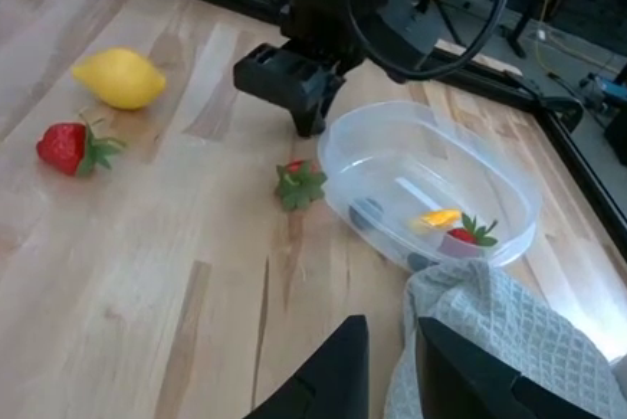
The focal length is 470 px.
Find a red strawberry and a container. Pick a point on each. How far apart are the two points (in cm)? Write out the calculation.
Red strawberry: pixel (71, 150), depth: about 28.0 cm
Container: pixel (410, 166), depth: about 43.4 cm
Difference across the image: about 22.1 cm
Depth difference = 43.4 - 28.0 = 15.4 cm
Total distance = sqrt(difference across the image^2 + depth difference^2) = sqrt(22.1^2 + 15.4^2) = 26.9 cm
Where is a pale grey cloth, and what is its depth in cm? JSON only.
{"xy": [462, 293], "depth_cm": 26.2}
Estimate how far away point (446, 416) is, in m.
0.086
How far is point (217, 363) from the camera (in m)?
0.242
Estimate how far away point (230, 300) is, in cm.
27.1
